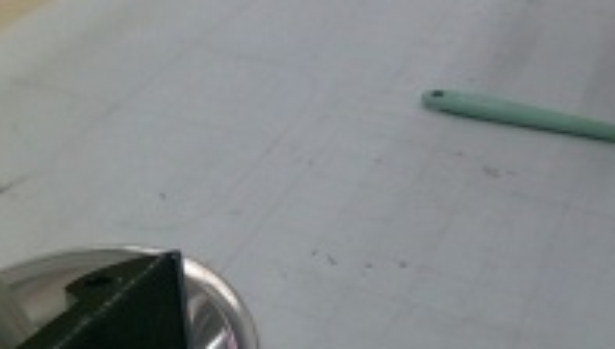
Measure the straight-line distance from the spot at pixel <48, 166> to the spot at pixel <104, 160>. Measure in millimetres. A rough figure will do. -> 27 millimetres.
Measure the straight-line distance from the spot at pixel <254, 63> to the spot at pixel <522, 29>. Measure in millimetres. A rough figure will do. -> 168 millimetres.
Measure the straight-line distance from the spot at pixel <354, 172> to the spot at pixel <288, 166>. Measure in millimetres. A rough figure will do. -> 33 millimetres.
